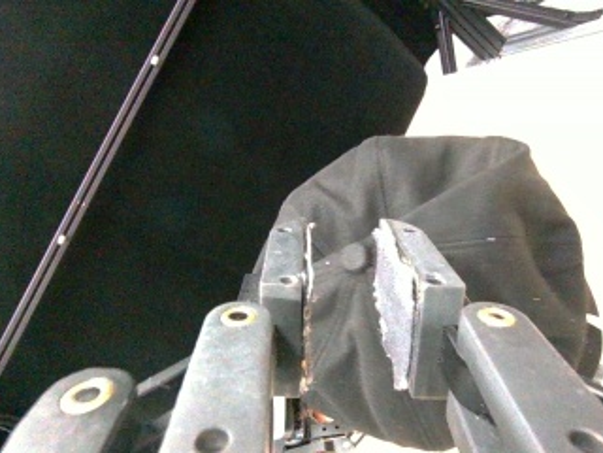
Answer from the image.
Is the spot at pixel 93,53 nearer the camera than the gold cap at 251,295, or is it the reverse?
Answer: gold cap not found
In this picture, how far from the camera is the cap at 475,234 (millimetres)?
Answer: 225 mm
